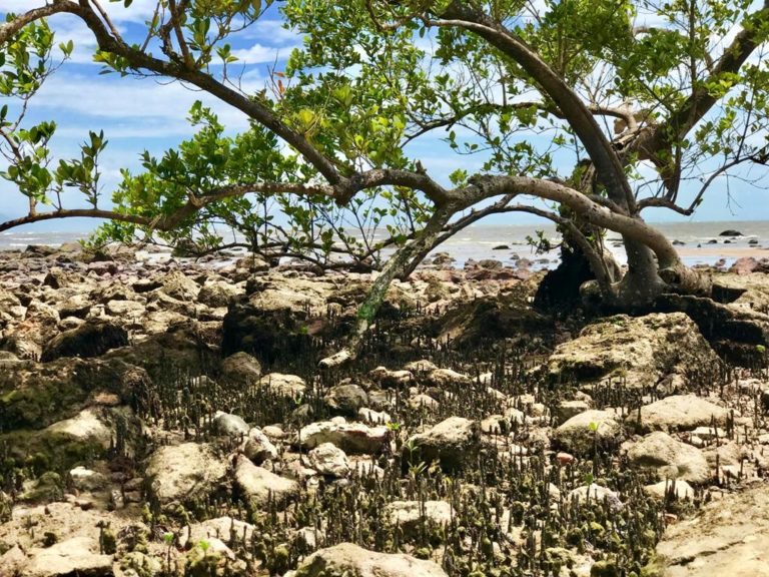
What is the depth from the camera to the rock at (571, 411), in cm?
657.4
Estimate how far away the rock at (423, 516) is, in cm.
451.2
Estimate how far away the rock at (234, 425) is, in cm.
598.8
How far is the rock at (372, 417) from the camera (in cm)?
644.9
